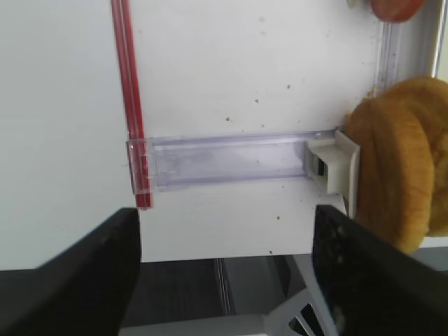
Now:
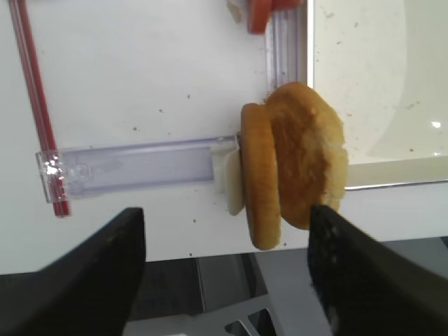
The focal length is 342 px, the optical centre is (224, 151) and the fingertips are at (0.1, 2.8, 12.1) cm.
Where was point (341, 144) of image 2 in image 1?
out of view
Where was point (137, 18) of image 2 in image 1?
out of view
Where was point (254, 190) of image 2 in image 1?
[404, 196]
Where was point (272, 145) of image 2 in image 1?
[428, 147]
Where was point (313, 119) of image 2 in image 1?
out of view
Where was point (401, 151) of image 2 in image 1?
out of view
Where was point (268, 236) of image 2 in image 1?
[412, 246]
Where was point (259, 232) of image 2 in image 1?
[403, 242]
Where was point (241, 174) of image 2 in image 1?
[360, 175]
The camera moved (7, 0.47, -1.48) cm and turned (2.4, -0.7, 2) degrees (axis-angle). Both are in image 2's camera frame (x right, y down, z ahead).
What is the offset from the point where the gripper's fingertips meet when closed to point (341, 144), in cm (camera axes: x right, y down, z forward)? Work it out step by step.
In image 1: out of view, so can't triangulate
Depth ≈ 17.0 cm
Right of the camera = (x - centre x) · depth / focal length = (341 - 224) · 17.0 / 342 = 5.8 cm
Down from the camera = (y - centre y) · depth / focal length = (144 - 151) · 17.0 / 342 = -0.3 cm
From the fingertips = (right, down, depth) - fingertips = (5.8, -0.3, 17.0) - (0.1, 2.8, 12.1) = (5.7, -3.1, 4.9) cm
Would closing now pinch that exact spot? no
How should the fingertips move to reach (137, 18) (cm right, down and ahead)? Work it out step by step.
In image 1: out of view, so can't triangulate
Depth ≈ 22.8 cm
Right of the camera = (x - centre x) · depth / focal length = (137 - 224) · 22.8 / 342 = -5.8 cm
Down from the camera = (y - centre y) · depth / focal length = (18 - 151) · 22.8 / 342 = -8.9 cm
From the fingertips = (right, down, depth) - fingertips = (-5.8, -8.9, 22.8) - (0.1, 2.8, 12.1) = (-5.9, -11.7, 10.7) cm
Would closing now pinch that exact spot? no
